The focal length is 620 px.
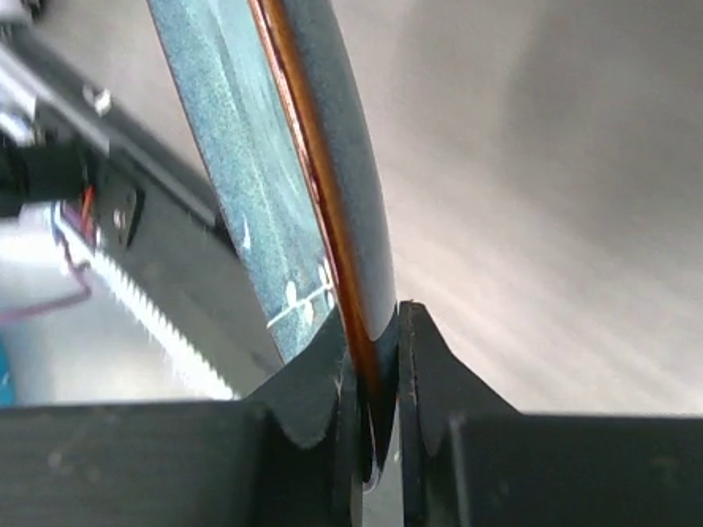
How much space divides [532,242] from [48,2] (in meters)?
0.551

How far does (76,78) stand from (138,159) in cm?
12.6

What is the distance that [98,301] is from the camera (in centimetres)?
64.4

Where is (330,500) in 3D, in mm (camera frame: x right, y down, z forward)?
(-2, 28, 75)

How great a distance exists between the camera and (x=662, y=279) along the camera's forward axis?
0.290 meters

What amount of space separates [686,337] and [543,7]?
17.9cm

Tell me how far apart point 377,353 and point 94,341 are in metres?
0.618

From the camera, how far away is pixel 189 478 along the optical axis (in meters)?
0.037

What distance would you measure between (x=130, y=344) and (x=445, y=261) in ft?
1.220

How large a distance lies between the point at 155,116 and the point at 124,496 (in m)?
0.544

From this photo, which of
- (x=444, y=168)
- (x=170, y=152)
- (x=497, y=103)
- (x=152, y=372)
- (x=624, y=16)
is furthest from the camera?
(x=152, y=372)

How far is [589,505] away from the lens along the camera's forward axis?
0.100 ft

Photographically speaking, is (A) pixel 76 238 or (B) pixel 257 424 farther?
(A) pixel 76 238

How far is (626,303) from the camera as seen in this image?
303 mm

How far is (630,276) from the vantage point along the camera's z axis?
30.0 centimetres

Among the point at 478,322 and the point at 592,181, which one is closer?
the point at 592,181

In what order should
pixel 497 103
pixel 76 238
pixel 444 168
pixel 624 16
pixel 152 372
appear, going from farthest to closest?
pixel 76 238
pixel 152 372
pixel 444 168
pixel 497 103
pixel 624 16

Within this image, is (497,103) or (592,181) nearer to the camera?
(592,181)

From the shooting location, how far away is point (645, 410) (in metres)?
0.306

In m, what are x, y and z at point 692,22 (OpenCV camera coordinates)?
(0.153, -0.108, 0.262)

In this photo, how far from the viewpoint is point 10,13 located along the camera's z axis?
60.4 cm

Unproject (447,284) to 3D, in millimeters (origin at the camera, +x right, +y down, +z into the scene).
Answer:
(58, 12, 372)

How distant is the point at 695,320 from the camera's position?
0.283m
